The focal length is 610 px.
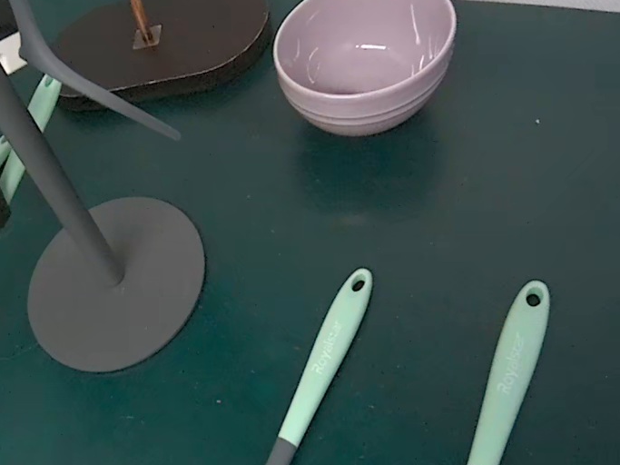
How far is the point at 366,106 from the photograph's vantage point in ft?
1.422

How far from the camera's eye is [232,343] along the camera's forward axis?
1.322ft

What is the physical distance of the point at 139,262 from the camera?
0.445 meters

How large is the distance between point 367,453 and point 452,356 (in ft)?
0.242

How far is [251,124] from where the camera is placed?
0.515 meters

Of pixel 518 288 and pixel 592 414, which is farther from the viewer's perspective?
pixel 518 288

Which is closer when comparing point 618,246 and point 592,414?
point 592,414

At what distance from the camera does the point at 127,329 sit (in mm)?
411

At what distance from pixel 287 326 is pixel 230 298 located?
0.144 ft

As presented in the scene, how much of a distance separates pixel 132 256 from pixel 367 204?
170 mm

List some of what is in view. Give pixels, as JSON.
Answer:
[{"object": "hanging spatula", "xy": [59, 75]}]

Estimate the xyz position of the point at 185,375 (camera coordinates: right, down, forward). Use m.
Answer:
(-0.080, 0.087, 0.392)

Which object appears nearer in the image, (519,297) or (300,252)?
(519,297)

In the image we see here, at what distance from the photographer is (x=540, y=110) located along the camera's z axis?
49.3 centimetres

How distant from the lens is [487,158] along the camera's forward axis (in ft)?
1.548

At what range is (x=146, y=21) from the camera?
585 millimetres

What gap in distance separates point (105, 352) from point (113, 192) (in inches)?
5.58

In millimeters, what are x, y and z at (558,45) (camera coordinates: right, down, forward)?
(166, -123, 527)
